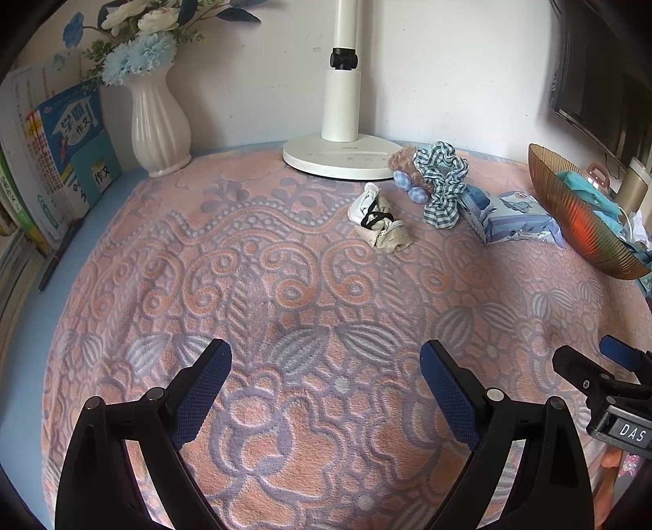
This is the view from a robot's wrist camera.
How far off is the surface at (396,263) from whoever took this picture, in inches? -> 6.8 inches
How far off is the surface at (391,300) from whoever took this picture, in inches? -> 6.0 inches
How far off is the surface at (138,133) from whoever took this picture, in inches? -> 9.0 inches
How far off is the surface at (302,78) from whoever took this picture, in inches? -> 11.0 inches
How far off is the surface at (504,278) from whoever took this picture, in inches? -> 6.5 inches
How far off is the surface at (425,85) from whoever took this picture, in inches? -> 11.4 inches
